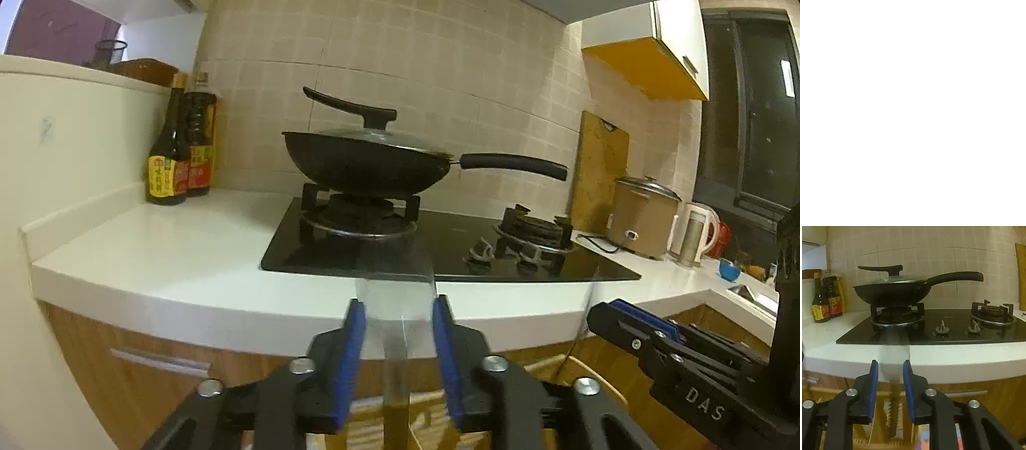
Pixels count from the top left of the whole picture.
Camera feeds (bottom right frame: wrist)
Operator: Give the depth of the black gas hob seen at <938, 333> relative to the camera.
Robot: The depth is 16.0 in.
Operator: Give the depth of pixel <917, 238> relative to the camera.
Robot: The depth is 26.7 in.
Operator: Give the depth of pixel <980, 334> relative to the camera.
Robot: The depth is 15.9 in.
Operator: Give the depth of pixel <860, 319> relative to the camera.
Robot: The depth is 25.6 in.
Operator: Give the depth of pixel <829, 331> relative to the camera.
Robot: The depth is 19.7 in.
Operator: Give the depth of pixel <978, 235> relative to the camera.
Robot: The depth is 25.1 in.
